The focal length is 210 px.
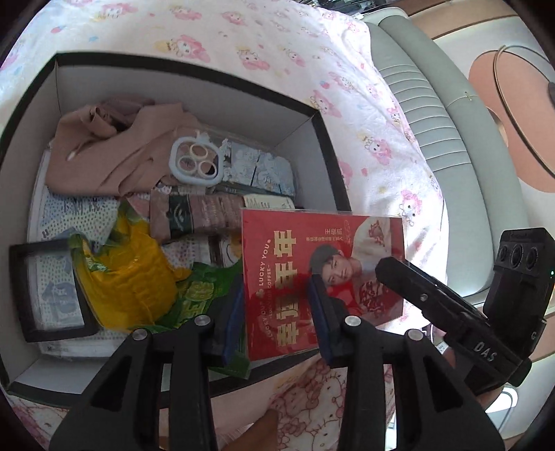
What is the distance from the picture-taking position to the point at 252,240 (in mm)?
113

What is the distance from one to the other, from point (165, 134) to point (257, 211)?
125 millimetres

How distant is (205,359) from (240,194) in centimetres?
15.0

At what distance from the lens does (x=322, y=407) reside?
0.699 ft

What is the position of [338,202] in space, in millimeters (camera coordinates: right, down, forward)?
(63, -24, 210)

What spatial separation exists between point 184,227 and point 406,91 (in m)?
0.960

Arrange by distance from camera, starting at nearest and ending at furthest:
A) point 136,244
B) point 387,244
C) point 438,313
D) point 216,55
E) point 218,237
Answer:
point 438,313
point 136,244
point 387,244
point 218,237
point 216,55

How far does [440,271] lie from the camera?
414 millimetres

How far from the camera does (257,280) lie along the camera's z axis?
0.111 meters

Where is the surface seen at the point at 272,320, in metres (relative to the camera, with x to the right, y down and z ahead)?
(-0.002, 0.052, 0.111)

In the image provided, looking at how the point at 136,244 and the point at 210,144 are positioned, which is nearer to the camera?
the point at 136,244

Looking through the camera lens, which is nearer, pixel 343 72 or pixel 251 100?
pixel 251 100

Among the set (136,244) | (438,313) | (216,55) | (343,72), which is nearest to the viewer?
(438,313)

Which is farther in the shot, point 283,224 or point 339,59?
point 339,59

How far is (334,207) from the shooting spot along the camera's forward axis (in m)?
0.214

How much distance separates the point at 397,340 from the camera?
65 millimetres

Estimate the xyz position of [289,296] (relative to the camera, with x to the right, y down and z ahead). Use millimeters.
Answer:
(8, 39, 116)

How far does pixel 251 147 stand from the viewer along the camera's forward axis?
0.222 metres

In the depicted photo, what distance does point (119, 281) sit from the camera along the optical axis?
3.60 inches

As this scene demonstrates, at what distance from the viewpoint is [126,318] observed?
0.095 m

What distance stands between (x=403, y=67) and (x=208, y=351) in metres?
1.126

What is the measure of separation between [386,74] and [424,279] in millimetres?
988
